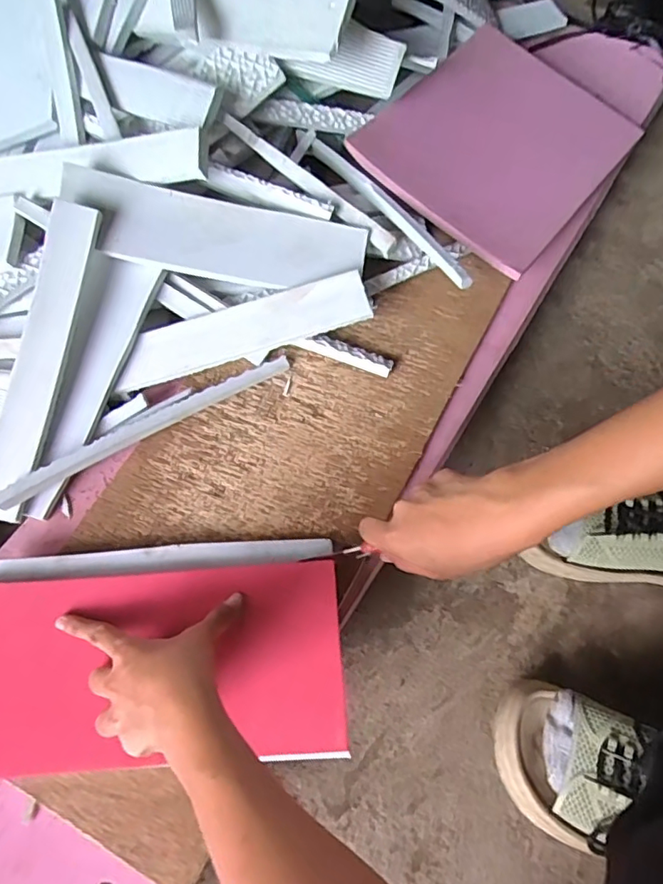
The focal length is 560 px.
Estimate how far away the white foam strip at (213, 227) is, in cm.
50.7
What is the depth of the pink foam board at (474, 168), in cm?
58.9
